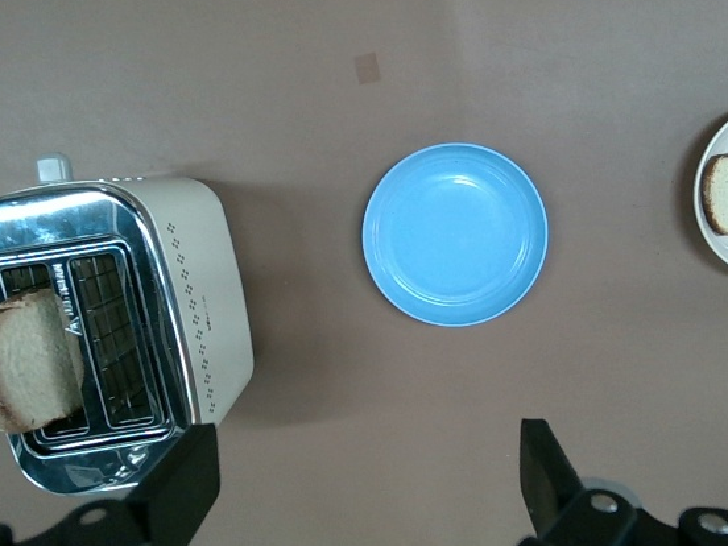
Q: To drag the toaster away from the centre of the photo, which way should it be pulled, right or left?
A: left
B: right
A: A
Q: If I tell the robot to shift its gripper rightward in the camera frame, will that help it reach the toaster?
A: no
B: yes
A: A
